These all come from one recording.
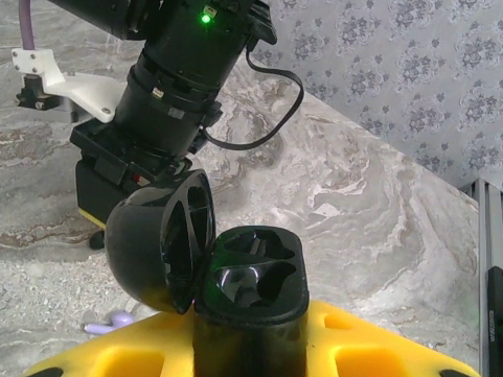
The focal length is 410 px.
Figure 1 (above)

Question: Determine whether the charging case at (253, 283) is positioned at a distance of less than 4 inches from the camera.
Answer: Yes.

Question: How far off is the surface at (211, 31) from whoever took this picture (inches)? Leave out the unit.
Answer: 9.1

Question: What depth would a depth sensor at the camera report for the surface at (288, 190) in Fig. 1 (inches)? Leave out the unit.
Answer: 18.8

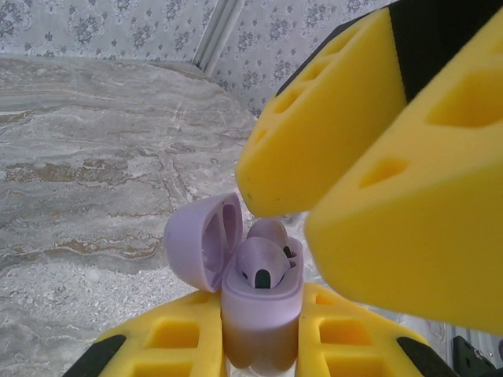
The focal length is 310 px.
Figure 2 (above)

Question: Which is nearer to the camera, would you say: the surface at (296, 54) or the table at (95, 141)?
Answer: table at (95, 141)

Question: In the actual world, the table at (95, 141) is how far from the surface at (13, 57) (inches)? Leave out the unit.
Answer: 7.1

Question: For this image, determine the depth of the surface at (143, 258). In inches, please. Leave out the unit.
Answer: 11.8

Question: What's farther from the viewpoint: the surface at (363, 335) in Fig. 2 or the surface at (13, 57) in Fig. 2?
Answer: surface at (13, 57) in Fig. 2

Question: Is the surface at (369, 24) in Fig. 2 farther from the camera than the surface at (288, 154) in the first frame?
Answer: No.

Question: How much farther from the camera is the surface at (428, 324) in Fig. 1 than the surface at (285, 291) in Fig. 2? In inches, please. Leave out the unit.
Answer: 13.9

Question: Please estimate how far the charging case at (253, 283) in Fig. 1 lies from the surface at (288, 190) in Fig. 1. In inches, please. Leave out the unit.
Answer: 15.8

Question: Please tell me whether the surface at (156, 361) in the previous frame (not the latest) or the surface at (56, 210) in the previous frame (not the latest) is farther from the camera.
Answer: surface at (56, 210) in the previous frame (not the latest)

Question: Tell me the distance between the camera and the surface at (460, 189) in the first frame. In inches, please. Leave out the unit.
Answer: 28.3

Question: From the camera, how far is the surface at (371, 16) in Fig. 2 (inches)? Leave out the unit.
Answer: 3.4

